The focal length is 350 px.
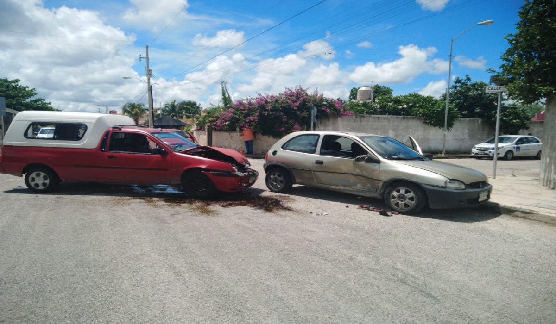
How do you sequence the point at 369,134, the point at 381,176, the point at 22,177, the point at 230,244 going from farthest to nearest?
the point at 22,177, the point at 369,134, the point at 381,176, the point at 230,244

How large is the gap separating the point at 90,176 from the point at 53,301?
17.6 feet

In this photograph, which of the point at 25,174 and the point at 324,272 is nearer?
the point at 324,272

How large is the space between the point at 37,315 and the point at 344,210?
502 centimetres

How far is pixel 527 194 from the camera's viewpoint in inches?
316

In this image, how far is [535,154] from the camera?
67.8 feet

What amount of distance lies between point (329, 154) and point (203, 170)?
2.74m

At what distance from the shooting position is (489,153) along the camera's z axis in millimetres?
19781

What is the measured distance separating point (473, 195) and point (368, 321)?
4286mm

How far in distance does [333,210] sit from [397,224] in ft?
4.30

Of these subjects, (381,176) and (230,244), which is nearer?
(230,244)

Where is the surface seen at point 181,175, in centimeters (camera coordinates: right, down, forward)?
(-208, 30, 755)

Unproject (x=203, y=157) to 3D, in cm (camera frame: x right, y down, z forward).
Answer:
(-163, -10, 763)

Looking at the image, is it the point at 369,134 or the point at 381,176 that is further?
the point at 369,134

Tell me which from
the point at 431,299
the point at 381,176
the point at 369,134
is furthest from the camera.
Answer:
the point at 369,134

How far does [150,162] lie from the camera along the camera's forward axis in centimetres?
764

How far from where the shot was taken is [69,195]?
7.95 metres

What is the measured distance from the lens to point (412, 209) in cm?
626

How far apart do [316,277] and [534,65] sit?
8.15 metres

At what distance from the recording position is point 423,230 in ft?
17.8

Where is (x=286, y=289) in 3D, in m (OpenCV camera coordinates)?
(0.08, 1.24, 3.41)

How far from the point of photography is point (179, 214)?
6.30 m

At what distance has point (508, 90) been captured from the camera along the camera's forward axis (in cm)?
904
